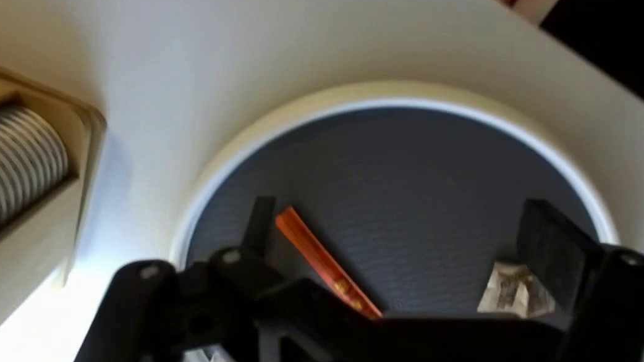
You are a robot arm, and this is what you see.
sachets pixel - (516,291)
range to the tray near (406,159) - 15.9 inches
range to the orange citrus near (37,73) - Not in frame
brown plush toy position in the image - Brown plush toy not visible
